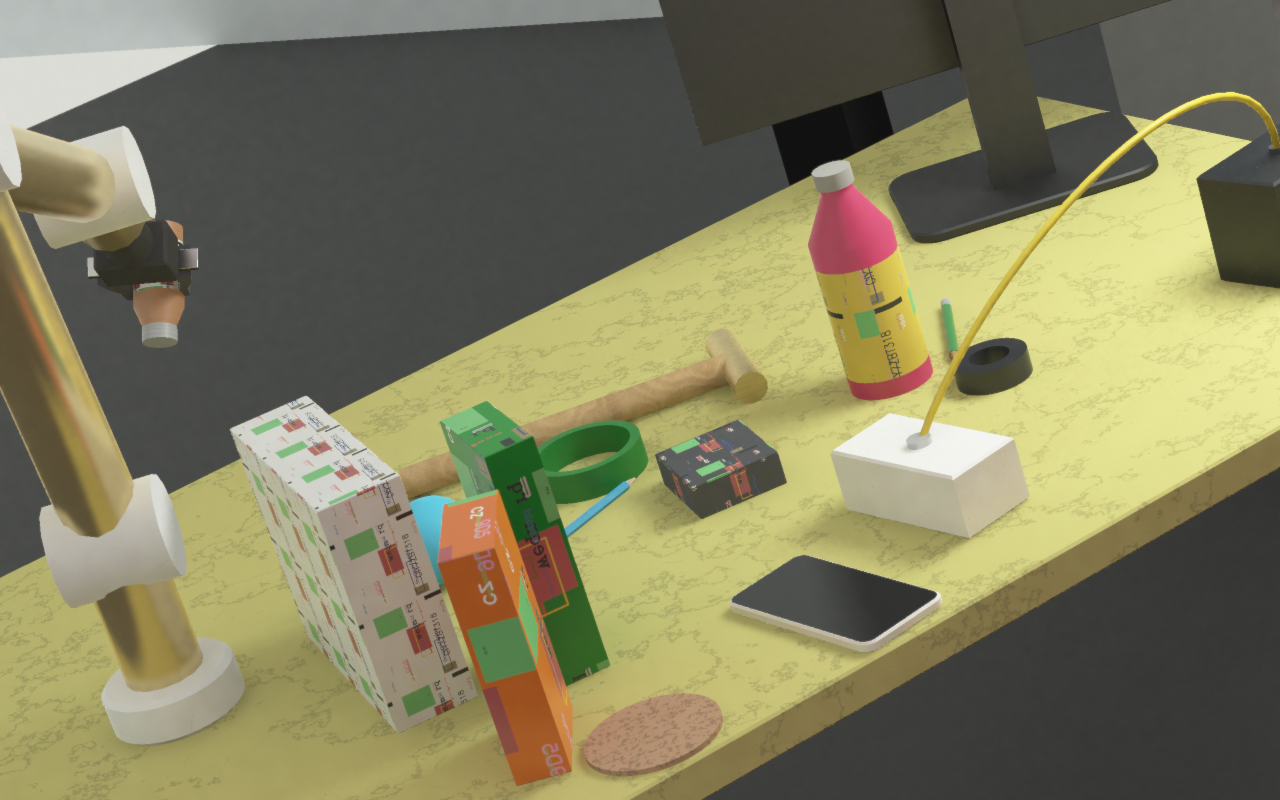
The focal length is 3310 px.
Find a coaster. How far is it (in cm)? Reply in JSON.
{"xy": [653, 734], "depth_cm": 216.3}
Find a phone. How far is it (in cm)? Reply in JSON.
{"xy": [836, 603], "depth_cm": 224.7}
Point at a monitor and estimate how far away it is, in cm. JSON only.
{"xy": [896, 45], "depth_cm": 283.4}
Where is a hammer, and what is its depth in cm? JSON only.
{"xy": [624, 404], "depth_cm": 264.8}
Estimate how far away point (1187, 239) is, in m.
2.666
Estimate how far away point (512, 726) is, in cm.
214.4
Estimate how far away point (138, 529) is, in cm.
232.1
